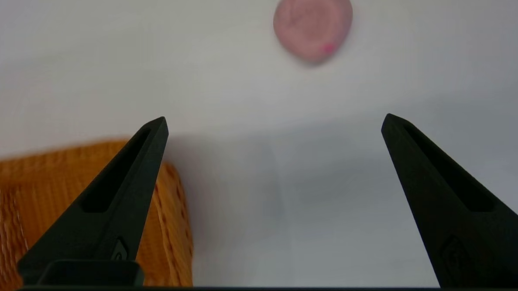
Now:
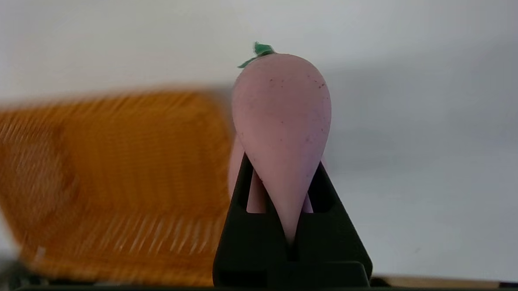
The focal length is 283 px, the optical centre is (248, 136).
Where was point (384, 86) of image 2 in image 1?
[317, 135]
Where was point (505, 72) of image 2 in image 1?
[421, 113]
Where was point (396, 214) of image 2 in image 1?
[354, 265]
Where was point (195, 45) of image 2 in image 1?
[137, 112]
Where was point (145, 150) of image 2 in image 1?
hidden
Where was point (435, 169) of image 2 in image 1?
[381, 212]
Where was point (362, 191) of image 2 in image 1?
[316, 243]
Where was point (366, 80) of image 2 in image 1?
[300, 131]
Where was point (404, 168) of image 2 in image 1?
[351, 214]
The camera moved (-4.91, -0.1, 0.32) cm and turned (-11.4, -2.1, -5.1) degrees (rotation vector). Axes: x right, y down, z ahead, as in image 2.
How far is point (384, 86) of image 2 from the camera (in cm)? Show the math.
In image 1: (317, 135)
Lens distortion: small
Corrected for the turn = (317, 135) rotated by (11.4, 2.1, 5.1) degrees = (332, 85)
Disparity in x = 332 - 384 = -52 px
Pixels from centre = 332 - 248 = 84 px
Depth = (focal length * move right - pixels from centre * move ahead) / disparity = (283 * (-4.91) - 84 * 0.32) / (-52) = (-1389.53 - 26.88) / (-52) = -1416.41 / (-52) = 27.2 cm
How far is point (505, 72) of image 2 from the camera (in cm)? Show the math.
In image 1: (421, 113)
Lens distortion: small
Corrected for the turn = (421, 113) rotated by (11.4, 2.1, 5.1) degrees = (445, 71)
Disparity in x = 445 - 505 = -60 px
Pixels from centre = 445 - 248 = 197 px
Depth = (focal length * move right - pixels from centre * move ahead) / disparity = (283 * (-4.91) - 197 * 0.32) / (-60) = (-1389.53 - 63.04) / (-60) = -1452.57 / (-60) = 24.2 cm
